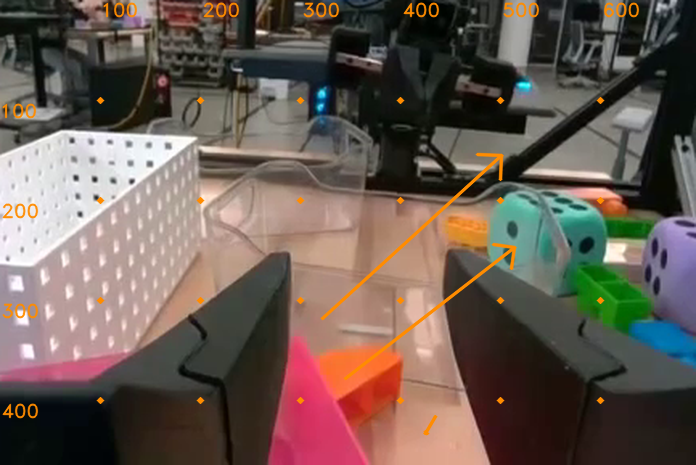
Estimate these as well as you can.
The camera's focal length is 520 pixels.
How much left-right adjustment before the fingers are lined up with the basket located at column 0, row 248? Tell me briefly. It comes to 28.7 cm to the left.
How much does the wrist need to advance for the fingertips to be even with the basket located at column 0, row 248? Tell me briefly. 29.7 cm along the approach axis.
